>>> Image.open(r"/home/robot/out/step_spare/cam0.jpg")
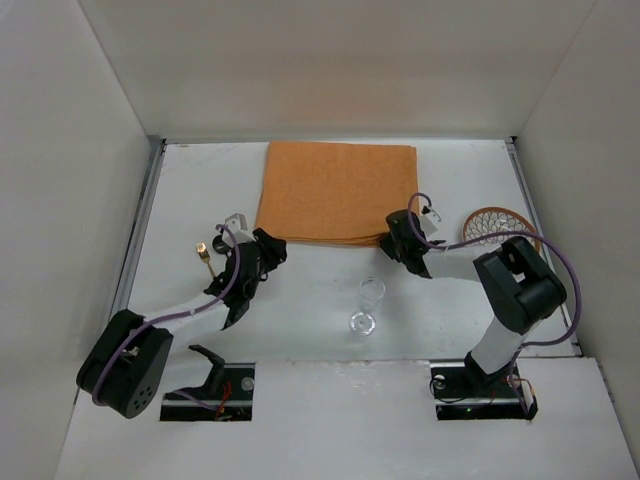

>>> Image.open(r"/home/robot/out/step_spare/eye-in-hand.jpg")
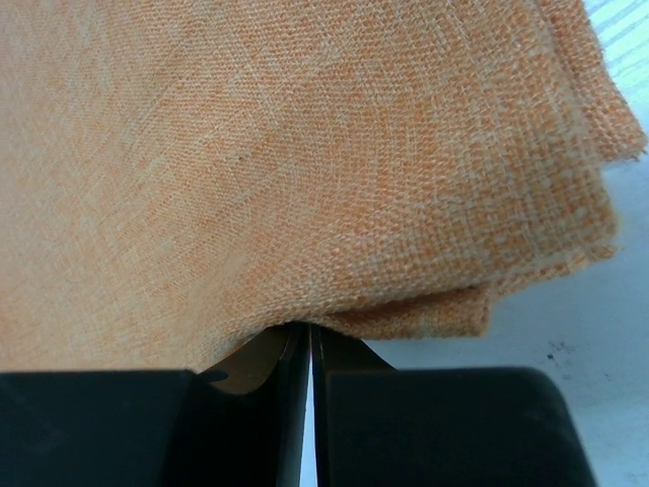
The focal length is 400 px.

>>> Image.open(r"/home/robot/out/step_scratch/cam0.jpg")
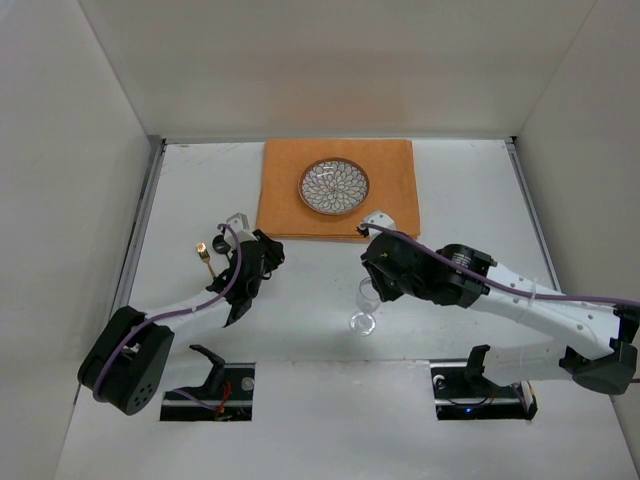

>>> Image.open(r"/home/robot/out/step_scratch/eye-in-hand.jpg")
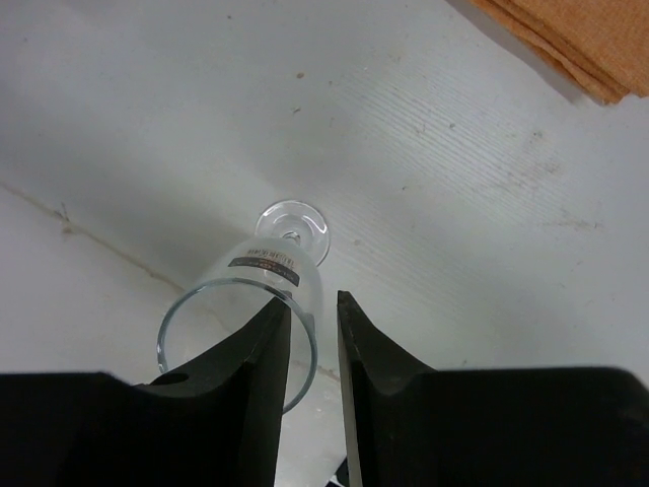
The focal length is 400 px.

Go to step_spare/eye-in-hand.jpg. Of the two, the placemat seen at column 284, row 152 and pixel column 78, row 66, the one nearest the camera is the placemat seen at column 284, row 152.
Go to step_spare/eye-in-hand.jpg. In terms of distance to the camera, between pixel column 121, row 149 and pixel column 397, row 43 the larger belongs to pixel column 121, row 149.
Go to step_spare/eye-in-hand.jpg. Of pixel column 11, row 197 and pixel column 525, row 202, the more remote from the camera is pixel column 11, row 197.
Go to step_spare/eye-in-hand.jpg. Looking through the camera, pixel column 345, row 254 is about 111 millimeters away.
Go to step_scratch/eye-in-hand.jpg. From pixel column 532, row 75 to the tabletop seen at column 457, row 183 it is 102 millimeters.
